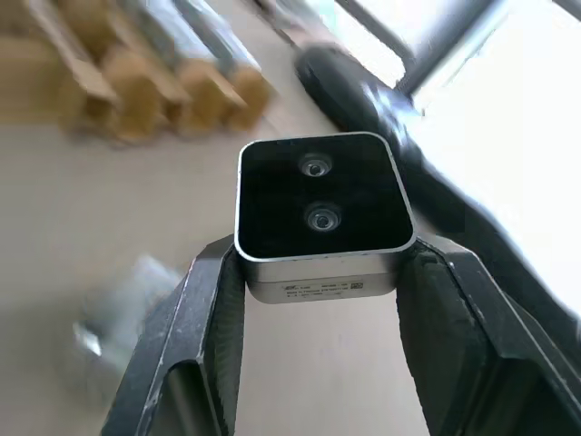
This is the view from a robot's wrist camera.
the spot at pixel 296,179 depth from viewpoint: 3.7 in
far object the spot at pixel 491,236 vs the spot at pixel 221,266: the spot at pixel 491,236
depth to the spot at pixel 295,220: 3.4 in
nearer item, the spot at pixel 145,150 vs the spot at pixel 418,337: the spot at pixel 418,337
the spot at pixel 345,291 distance from lens: 3.6 in
